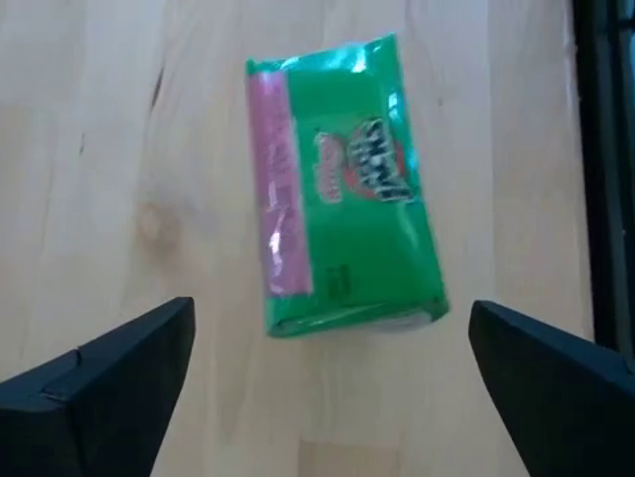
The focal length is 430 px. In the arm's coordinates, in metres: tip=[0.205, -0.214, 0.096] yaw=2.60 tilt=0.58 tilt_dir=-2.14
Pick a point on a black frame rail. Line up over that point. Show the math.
Black frame rail: at (605, 172)
Where the gripper would land: (330, 317)
Offset right in the picture: about 0.157 m
Offset up in the picture: about 0.080 m
Picture right, in the arm's axes = (cos(yaw), sin(yaw)) = (cos(2.60), sin(2.60)) = (-0.857, 0.516)
Picture up, in the arm's axes = (-sin(yaw), cos(yaw)) = (-0.516, -0.857)
Move = offset right * picture right + offset up * picture up = 0.157 * (-0.857, 0.516) + 0.080 * (-0.516, -0.857) = (-0.176, 0.012) m
Goal = tip + move = (0.205, -0.214) + (-0.176, 0.012) = (0.029, -0.202) m
Length of the move = sqrt((-0.176)^2 + 0.012^2) = 0.176 m
Lined up before the move (within 0.02 m)? 0.176 >= 0.02, so no
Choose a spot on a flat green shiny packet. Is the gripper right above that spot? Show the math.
Flat green shiny packet: at (345, 184)
Where the gripper would land: (330, 317)
Offset right in the picture: about 0.001 m
Offset up in the picture: about 0.027 m
Picture right, in the arm's axes = (cos(yaw), sin(yaw)) = (cos(2.60), sin(2.60)) = (-0.857, 0.516)
Picture up, in the arm's axes = (-sin(yaw), cos(yaw)) = (-0.516, -0.857)
Move = offset right * picture right + offset up * picture up = 0.001 * (-0.857, 0.516) + 0.027 * (-0.516, -0.857) = (-0.015, -0.023) m
Goal = tip + move = (0.205, -0.214) + (-0.015, -0.023) = (0.190, -0.237) m
Length of the move = sqrt((-0.015)^2 + (-0.023)^2) = 0.027 m
Lined up (within 0.02 m)? 0.027 >= 0.02, so no
